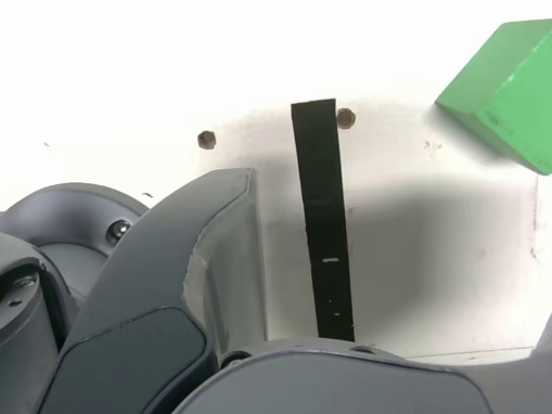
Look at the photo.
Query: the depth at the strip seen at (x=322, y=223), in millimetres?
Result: 213
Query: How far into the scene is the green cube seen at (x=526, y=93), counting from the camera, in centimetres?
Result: 15.3
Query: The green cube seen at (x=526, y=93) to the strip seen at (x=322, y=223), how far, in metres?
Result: 0.101
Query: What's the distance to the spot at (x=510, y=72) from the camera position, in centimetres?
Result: 15.2
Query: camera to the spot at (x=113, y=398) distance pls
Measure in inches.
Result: 2.3
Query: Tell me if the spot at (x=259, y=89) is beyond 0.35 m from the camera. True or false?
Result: false
